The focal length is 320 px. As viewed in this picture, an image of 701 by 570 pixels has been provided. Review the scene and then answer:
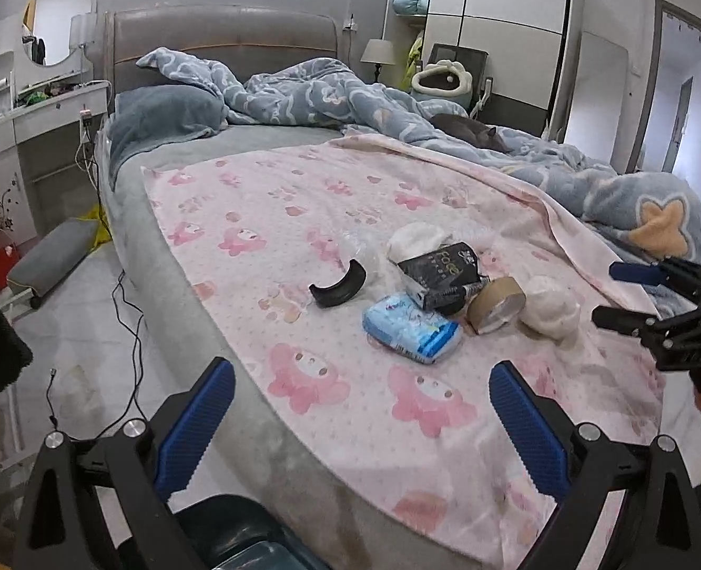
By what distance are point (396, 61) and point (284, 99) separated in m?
1.94

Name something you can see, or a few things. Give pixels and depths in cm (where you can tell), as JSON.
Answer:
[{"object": "dressing table", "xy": [48, 112]}, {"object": "wardrobe", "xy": [500, 28], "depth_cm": 150.5}, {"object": "black cable", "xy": [136, 336]}, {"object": "dark teal bin", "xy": [258, 554]}, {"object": "tissue pack", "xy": [410, 325], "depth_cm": 25.1}]

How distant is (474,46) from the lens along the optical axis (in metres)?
1.70

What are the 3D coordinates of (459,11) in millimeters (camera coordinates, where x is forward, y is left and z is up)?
(1628, -786, 1997)

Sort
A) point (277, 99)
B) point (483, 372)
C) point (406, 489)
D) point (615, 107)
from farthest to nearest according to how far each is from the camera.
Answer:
point (615, 107), point (277, 99), point (483, 372), point (406, 489)

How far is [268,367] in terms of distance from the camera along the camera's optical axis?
0.796 ft

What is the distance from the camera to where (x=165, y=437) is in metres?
0.07

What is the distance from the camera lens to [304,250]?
358 millimetres

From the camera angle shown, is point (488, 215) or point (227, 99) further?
point (227, 99)

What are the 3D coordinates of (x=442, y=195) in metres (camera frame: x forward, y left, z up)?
(0.498, -0.149, 0.146)

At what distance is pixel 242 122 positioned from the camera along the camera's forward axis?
96.9 cm

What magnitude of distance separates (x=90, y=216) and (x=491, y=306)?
1.59 m

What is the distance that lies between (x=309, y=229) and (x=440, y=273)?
7.43 inches

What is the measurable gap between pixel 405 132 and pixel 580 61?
7.159 ft

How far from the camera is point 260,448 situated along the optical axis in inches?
8.87

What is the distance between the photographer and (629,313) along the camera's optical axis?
16.1 centimetres

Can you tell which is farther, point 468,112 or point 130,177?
point 468,112

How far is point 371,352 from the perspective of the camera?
0.25 metres
